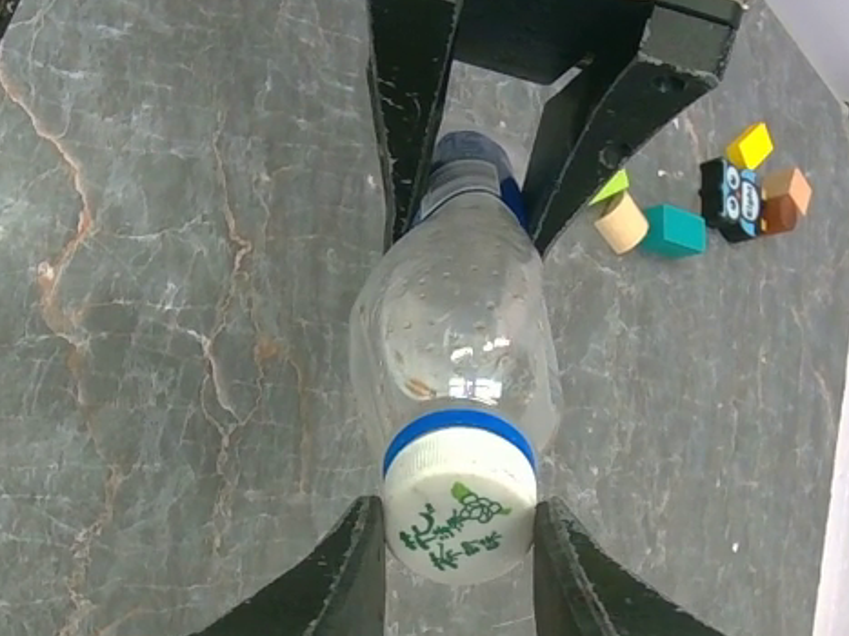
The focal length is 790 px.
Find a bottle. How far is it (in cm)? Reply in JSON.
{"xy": [453, 362], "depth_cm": 17.6}
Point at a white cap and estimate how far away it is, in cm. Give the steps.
Pixel: (459, 487)
Edge pixels: (460, 427), (460, 584)
Apparent span = 584 - 427 = 157 px
True span ~ 3.2 cm
Distance from the camera = focal length * true span / apparent span = 790 * 3.2 / 157 = 16.1 cm
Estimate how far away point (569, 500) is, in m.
0.483
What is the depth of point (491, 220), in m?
0.212
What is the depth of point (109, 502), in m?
0.305
